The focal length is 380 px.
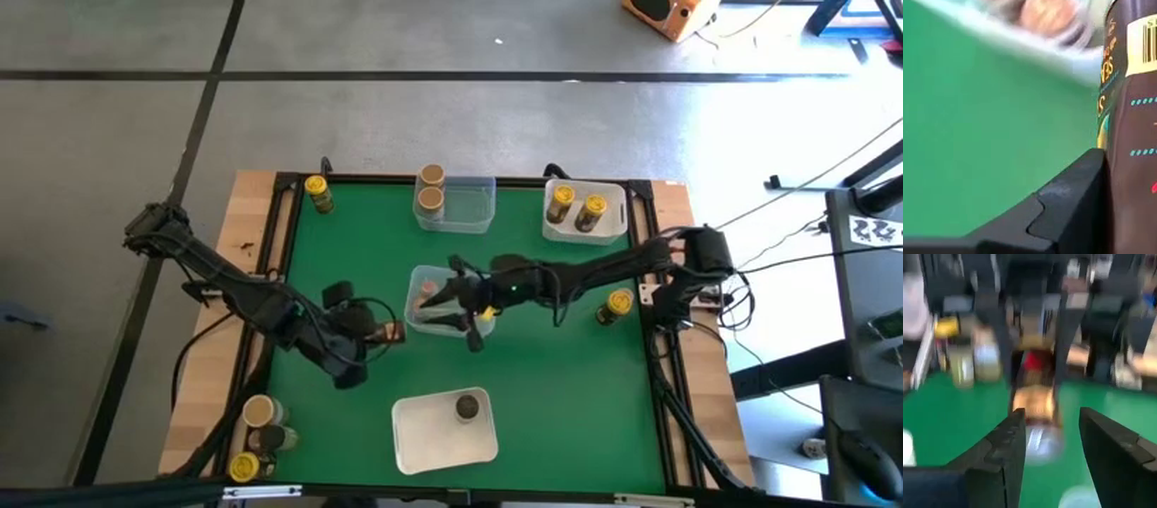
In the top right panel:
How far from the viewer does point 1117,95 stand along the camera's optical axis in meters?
0.099

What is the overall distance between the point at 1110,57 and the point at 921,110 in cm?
22.3

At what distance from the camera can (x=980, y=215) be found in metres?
0.277

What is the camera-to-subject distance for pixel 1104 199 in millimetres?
91

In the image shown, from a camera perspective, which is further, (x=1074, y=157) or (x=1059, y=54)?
(x=1074, y=157)

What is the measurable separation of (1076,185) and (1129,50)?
43mm

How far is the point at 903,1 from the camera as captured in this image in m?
0.335

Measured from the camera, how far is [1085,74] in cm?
24.7

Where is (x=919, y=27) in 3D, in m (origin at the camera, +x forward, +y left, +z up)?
(0.325, 0.083, 0.079)

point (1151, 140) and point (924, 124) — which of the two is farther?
point (924, 124)

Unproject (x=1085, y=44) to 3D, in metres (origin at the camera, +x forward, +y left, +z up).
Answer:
(0.243, -0.035, 0.054)

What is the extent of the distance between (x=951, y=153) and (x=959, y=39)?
3.48 inches

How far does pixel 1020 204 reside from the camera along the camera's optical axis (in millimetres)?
76

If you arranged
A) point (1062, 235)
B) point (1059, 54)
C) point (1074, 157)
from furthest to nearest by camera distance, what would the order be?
point (1074, 157) → point (1059, 54) → point (1062, 235)

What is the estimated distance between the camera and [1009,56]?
29.5 cm

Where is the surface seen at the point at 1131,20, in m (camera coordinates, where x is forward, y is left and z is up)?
(0.107, -0.029, 0.031)

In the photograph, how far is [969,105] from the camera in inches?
11.71

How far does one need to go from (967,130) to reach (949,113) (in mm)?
20

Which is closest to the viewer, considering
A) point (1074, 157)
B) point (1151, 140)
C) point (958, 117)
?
point (1151, 140)

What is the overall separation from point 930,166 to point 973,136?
3.6 cm

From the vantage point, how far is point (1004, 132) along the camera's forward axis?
0.933ft

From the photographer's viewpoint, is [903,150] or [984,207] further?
[903,150]

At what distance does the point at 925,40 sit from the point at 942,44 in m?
0.014
